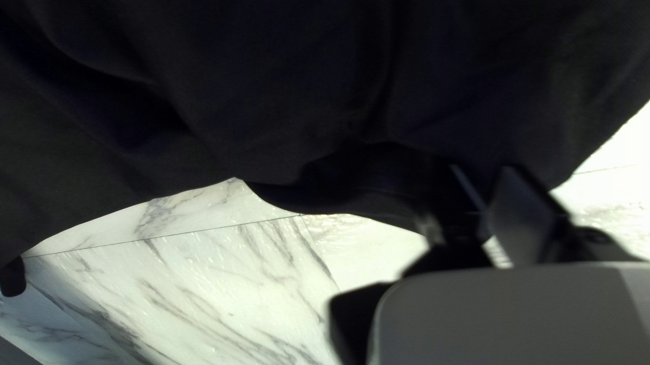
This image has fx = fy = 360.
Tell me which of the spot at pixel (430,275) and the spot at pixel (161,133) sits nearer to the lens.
the spot at pixel (430,275)

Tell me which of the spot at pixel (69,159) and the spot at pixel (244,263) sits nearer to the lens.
the spot at pixel (69,159)

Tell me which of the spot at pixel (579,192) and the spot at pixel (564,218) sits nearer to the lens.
the spot at pixel (564,218)

